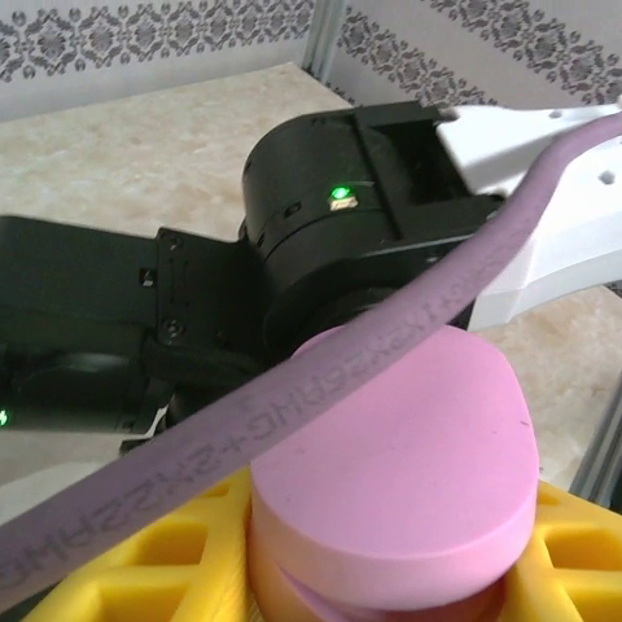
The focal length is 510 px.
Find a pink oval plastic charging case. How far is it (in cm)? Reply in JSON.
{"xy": [397, 506], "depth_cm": 6.1}
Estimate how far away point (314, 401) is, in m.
0.07
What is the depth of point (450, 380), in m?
0.08
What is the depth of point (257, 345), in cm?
15.6
